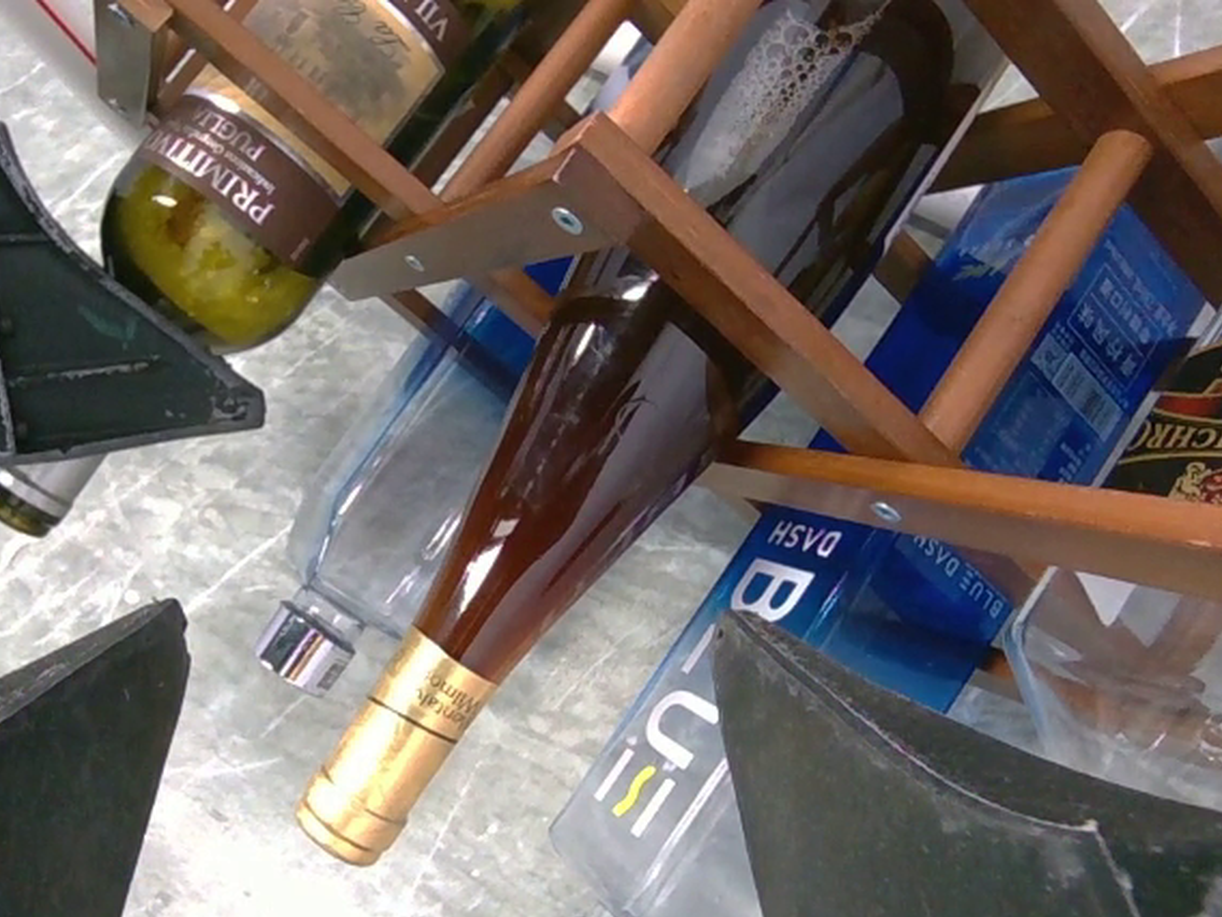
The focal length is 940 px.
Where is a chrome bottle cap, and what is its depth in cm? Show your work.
Position in the image: (300, 646)
Endpoints: (268, 626), (339, 674)
Apparent size = sqrt((339 - 268)**2 + (674 - 626)**2) = 86 px
Real size ~ 3.1 cm
Depth = focal length * real size / apparent size = 940 * 3.1 / 86 = 33.9 cm
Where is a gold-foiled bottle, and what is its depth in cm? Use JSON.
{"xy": [827, 117], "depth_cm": 24.0}
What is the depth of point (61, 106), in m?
0.606
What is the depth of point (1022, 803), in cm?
7.1
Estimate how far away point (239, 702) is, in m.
0.429
